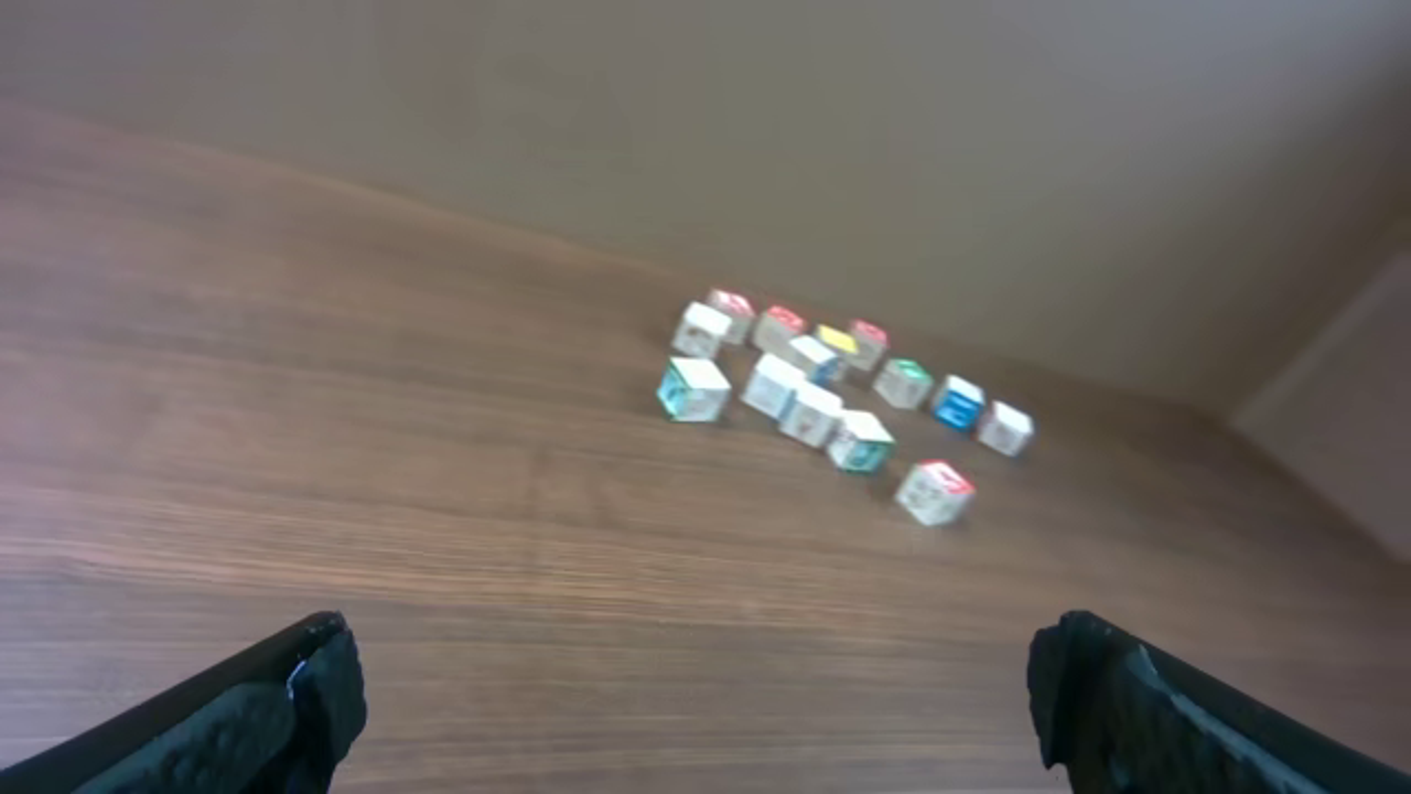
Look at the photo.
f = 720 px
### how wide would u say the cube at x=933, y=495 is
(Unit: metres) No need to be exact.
0.04

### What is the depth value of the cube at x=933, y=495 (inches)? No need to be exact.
18

